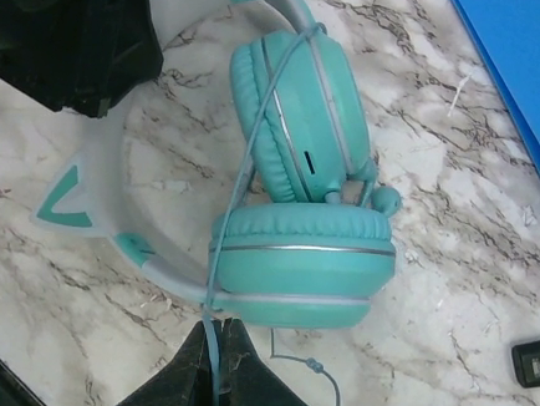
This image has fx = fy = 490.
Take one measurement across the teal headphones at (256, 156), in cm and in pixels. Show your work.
Physical size ~ 14.3 cm
Opposite edges: (189, 298), (319, 25)
Size in pixels = sqrt((319 - 189)**2 + (298 - 25)**2) = 302 px
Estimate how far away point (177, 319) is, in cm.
29.1
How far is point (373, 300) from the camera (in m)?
0.281
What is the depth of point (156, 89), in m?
0.293
